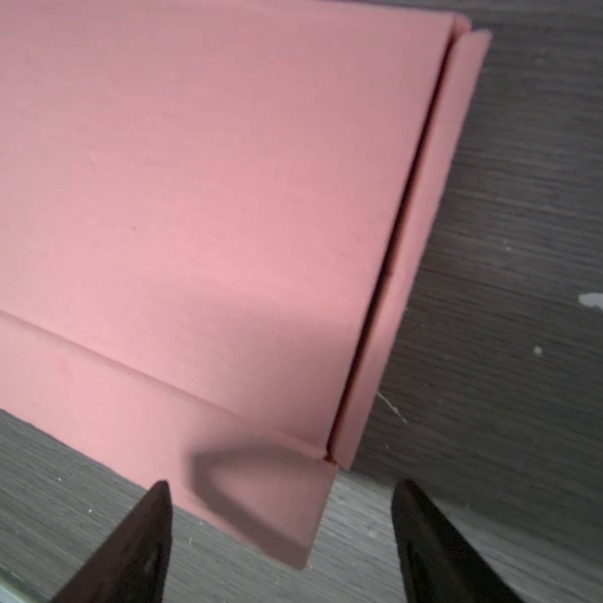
forward reach from the gripper tips to the box located at (x=190, y=209) (centimetres):
2.9
up/down move to align with the box located at (x=190, y=209) (tool frame) (centimetres; positive means down):
-6.8
the box located at (x=190, y=209) left/right of gripper:
left
